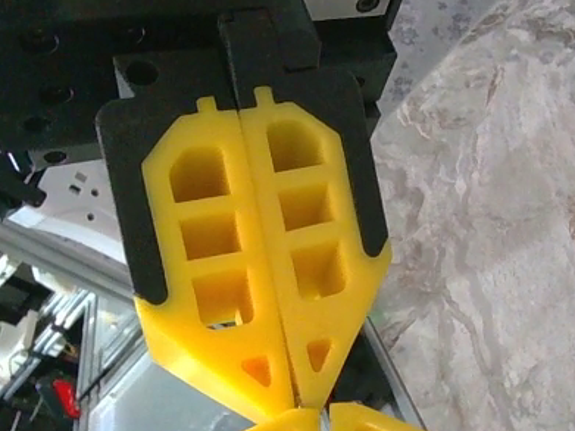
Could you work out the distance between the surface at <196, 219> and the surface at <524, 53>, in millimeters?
604
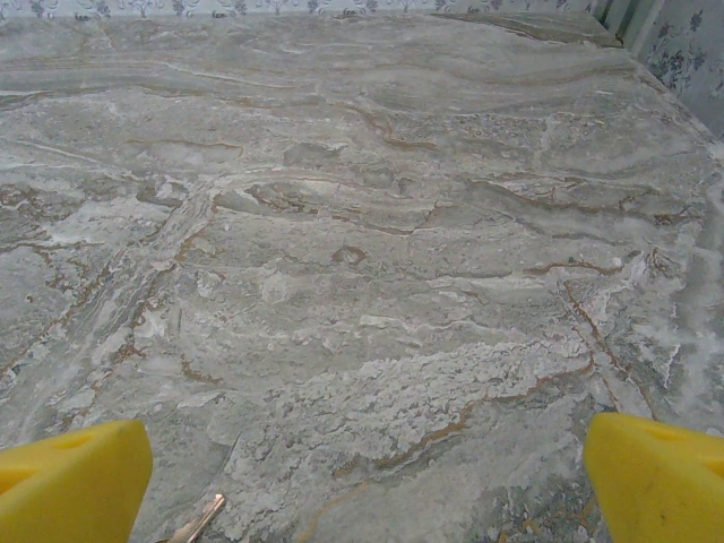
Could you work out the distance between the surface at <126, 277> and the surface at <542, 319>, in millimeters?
179
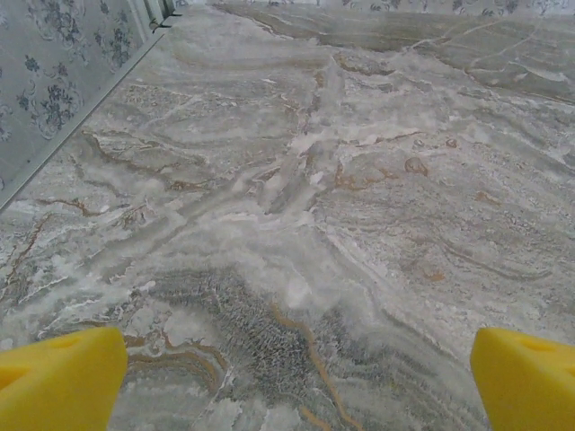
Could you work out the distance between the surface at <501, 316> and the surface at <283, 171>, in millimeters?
137
